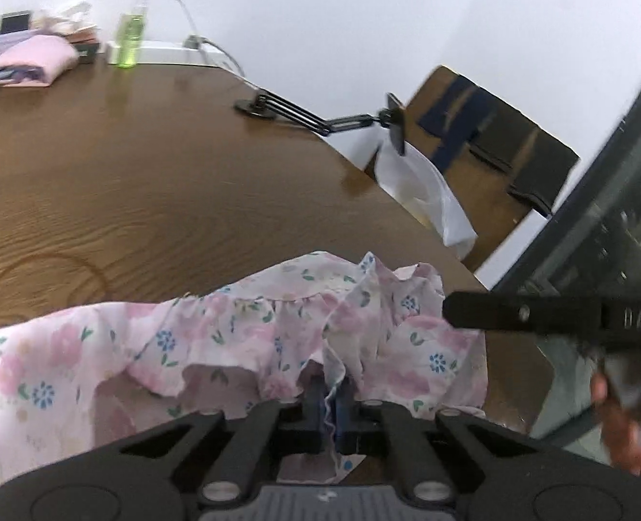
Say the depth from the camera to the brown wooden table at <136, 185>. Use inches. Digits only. 9.2
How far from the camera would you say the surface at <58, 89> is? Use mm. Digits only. 319
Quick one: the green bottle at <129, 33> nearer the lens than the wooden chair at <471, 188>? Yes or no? yes
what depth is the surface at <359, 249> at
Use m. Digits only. 0.280
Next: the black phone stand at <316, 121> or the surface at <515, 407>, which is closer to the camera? surface at <515, 407>
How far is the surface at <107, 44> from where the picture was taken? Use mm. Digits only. 437
